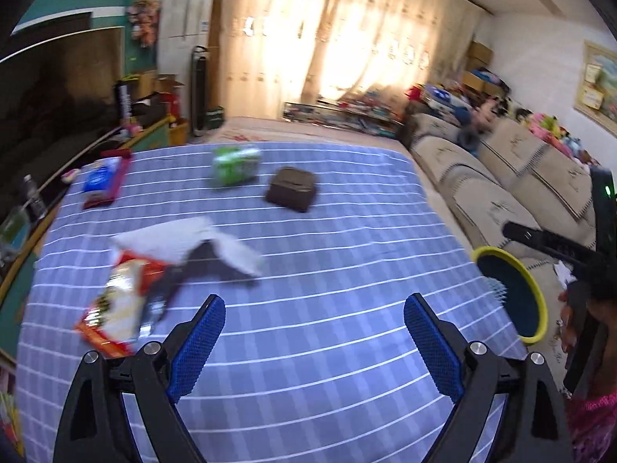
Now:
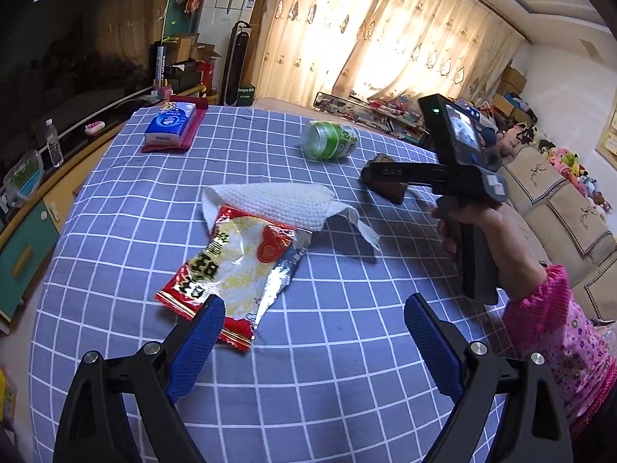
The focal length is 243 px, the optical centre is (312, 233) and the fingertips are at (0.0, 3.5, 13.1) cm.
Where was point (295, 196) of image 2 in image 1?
[173, 234]
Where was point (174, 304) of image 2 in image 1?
[88, 331]
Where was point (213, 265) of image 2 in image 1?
[110, 301]
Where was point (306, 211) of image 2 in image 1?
[176, 246]
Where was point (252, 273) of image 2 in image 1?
[133, 306]
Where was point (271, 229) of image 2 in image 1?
[146, 268]
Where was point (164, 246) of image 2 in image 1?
[88, 288]
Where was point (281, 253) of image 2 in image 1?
[154, 287]
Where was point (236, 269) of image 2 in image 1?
[125, 303]
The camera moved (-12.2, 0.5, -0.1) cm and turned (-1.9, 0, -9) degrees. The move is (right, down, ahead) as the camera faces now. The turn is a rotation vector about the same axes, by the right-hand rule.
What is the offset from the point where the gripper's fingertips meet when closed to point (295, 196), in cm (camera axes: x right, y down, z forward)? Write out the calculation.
Same point in image 1: (173, 234)
Lens distortion: too large to triangulate
Estimated depth ≈ 21.2 cm
Right of the camera = (x - centre x) · depth / focal length = (295 - 312) · 21.2 / 243 = -1.5 cm
Down from the camera = (y - centre y) · depth / focal length = (196 - 233) · 21.2 / 243 = -3.2 cm
From the fingertips = (right, down, depth) - fingertips = (-1.5, -3.2, 21.2) - (0.0, 3.5, 13.1) = (-1.5, -6.7, 8.1) cm
Between the fingers? no
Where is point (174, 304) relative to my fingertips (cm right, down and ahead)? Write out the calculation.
Same point in image 1: (88, 331)
Lens distortion: too large to triangulate
Estimated depth ≈ 13.6 cm
Right of the camera ≈ -9.0 cm
Down from the camera ≈ 4.6 cm
From the fingertips = (right, down, depth) - fingertips = (-9.0, 4.6, 13.6) - (0.0, 3.5, 13.1) = (-9.0, 1.1, 0.5) cm
Between the fingers? no
